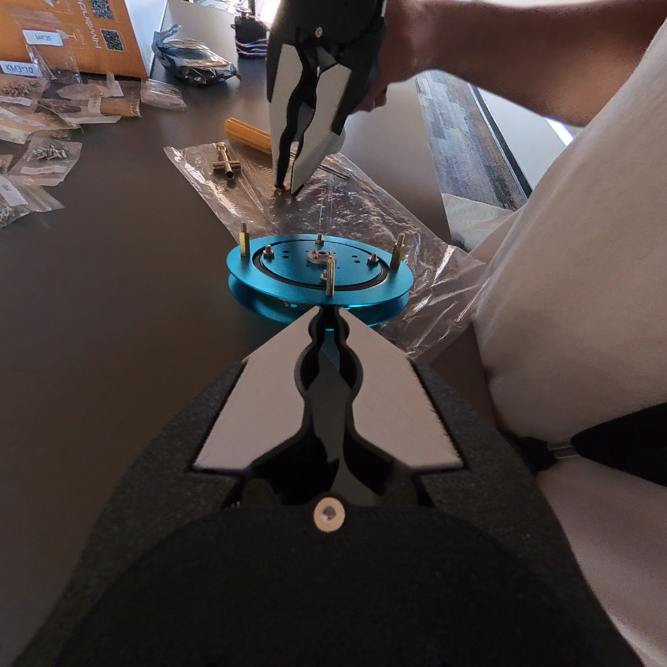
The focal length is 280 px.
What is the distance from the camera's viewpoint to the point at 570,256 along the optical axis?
0.526 ft

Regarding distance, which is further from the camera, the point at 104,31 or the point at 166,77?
the point at 166,77

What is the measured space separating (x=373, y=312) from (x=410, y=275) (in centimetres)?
4.5

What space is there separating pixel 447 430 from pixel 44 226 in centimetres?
29.2

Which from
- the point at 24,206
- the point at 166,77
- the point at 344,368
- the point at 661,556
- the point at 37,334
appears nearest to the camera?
the point at 344,368

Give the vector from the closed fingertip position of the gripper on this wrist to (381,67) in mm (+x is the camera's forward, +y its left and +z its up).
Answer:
(92, -42, 218)

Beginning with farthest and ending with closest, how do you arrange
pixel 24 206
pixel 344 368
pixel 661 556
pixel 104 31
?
1. pixel 104 31
2. pixel 24 206
3. pixel 661 556
4. pixel 344 368

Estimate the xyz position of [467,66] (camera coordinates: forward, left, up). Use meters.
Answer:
(0.260, -0.124, 0.248)

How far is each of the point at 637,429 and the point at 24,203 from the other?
0.391 meters

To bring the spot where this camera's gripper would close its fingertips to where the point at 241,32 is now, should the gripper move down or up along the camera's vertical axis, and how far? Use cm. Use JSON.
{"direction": "up", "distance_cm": 41.3}

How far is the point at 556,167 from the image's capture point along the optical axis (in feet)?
0.635

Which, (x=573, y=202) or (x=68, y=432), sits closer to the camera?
(x=68, y=432)

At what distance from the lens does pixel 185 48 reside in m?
0.344

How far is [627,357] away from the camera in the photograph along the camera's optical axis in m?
0.131

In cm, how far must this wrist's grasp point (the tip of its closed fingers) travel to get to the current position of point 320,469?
9.1

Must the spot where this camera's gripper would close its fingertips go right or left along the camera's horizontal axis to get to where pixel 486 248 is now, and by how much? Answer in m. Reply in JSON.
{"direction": "right", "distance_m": 0.152}

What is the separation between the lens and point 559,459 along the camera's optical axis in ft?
0.568

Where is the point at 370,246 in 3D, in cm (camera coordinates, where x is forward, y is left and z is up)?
(21.2, -2.8, 6.6)

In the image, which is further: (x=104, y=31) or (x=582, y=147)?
(x=104, y=31)

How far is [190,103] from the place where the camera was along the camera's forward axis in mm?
327

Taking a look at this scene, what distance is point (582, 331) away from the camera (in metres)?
0.151

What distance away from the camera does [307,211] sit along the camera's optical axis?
0.873 ft

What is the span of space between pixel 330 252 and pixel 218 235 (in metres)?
0.102

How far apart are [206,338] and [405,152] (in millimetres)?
347

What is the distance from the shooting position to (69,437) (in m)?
0.142

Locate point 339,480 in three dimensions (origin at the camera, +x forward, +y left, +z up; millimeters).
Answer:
(155, -4, -81)

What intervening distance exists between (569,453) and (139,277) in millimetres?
296
